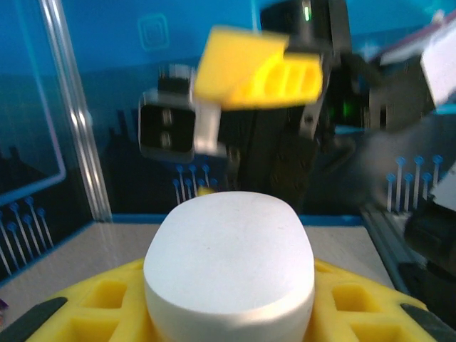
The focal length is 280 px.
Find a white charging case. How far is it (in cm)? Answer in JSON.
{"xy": [230, 274], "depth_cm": 5.6}
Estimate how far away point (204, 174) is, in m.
0.74
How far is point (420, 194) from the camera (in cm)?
63.3
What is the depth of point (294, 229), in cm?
7.1
